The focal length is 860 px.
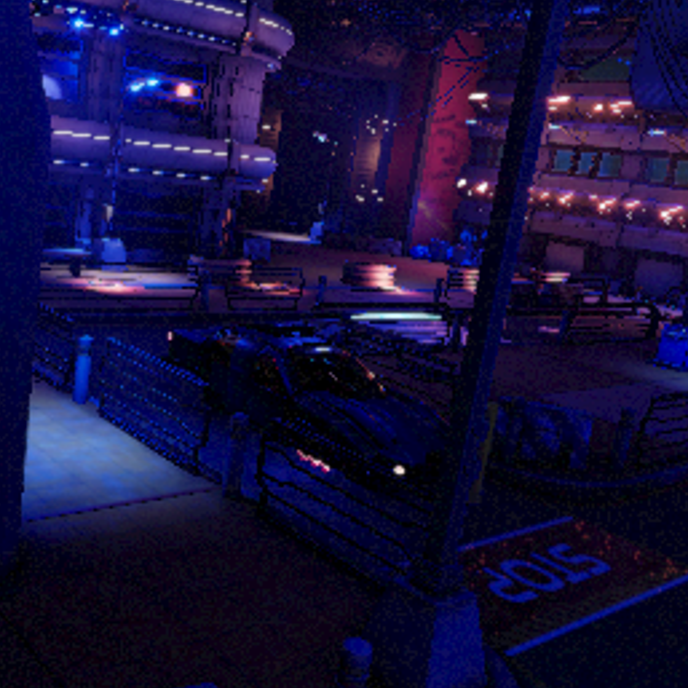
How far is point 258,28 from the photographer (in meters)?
30.0

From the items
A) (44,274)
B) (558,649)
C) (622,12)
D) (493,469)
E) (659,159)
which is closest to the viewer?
(558,649)

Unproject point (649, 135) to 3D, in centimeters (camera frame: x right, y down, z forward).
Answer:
(1422, -1001, 4377)

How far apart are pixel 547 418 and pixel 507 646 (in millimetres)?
6204

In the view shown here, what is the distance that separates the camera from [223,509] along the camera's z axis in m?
10.3

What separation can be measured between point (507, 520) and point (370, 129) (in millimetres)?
40046

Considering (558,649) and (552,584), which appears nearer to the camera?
(558,649)

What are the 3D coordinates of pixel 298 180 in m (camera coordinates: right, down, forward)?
(-3.21, -10.36, 54.58)

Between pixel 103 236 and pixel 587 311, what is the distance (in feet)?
65.2

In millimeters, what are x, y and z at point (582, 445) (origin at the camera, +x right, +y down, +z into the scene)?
(3700, 1640, 14454)

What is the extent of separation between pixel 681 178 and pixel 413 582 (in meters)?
40.0

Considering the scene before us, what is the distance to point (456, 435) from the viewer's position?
719 centimetres

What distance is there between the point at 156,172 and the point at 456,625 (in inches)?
957

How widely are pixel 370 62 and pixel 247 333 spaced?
35957 millimetres

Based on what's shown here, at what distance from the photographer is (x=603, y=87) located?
147 feet

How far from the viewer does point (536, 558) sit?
36.5 ft

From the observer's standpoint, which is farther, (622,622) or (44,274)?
(44,274)

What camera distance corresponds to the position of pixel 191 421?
14.1 metres

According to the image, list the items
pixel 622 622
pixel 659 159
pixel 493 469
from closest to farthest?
pixel 622 622, pixel 493 469, pixel 659 159

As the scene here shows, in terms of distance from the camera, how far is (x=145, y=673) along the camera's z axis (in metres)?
6.80

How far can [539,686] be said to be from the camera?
821 centimetres

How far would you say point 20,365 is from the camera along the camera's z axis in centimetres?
729

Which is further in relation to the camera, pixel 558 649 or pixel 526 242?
pixel 526 242
